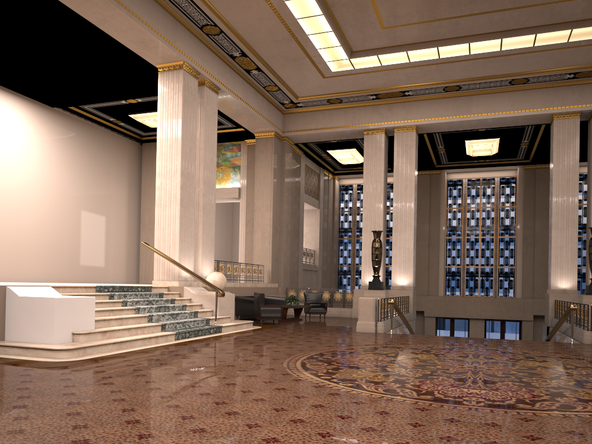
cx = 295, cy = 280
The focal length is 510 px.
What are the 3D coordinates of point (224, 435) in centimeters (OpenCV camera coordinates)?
(-51, 109, 358)

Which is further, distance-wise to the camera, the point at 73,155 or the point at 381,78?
the point at 73,155

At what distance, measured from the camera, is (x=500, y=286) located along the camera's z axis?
2258 centimetres

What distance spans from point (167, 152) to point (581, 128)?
13241mm

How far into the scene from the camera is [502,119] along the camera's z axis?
15845mm

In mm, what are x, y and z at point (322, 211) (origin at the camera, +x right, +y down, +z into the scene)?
(1225, -3152, 23208)

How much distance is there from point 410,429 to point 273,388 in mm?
1779

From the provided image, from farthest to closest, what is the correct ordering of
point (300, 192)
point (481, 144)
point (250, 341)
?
point (300, 192), point (481, 144), point (250, 341)

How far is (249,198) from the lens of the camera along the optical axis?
18696 mm

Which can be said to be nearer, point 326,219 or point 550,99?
point 550,99

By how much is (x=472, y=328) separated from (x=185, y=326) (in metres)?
15.6

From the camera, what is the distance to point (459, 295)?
23149 millimetres

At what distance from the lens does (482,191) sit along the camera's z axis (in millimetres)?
22889

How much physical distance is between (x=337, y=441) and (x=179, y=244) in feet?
31.0

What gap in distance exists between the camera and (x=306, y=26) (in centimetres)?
1229

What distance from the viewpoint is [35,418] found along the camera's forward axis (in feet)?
12.8

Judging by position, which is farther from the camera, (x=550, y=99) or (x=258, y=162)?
(x=258, y=162)

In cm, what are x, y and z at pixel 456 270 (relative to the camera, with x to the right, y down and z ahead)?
(731, -44, 2322)

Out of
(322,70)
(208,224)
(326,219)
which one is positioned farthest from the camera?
(326,219)

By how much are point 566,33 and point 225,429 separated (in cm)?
1326

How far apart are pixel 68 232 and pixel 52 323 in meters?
10.1

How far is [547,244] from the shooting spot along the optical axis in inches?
841

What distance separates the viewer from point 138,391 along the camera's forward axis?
496cm
